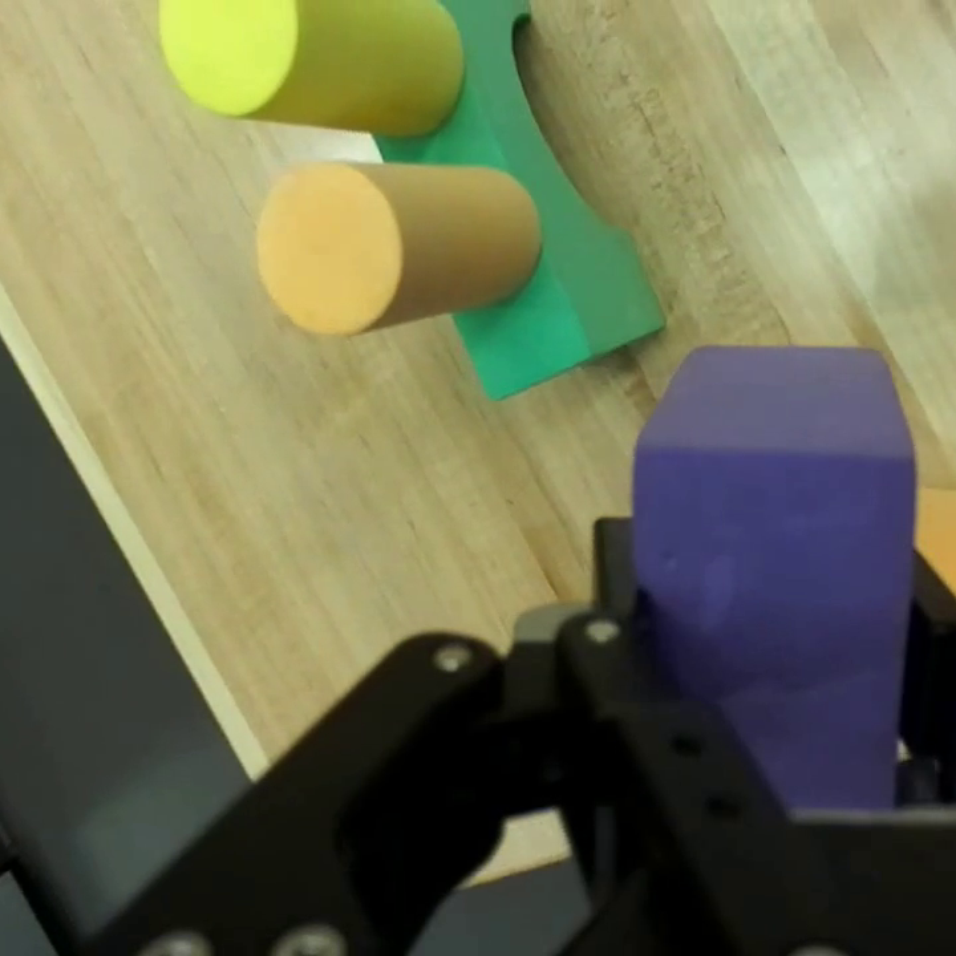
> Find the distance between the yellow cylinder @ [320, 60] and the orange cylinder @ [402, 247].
0.048 m
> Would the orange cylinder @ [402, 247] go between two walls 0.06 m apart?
yes
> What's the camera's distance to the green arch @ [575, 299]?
0.282 m
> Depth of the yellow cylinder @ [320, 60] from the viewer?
0.215 m
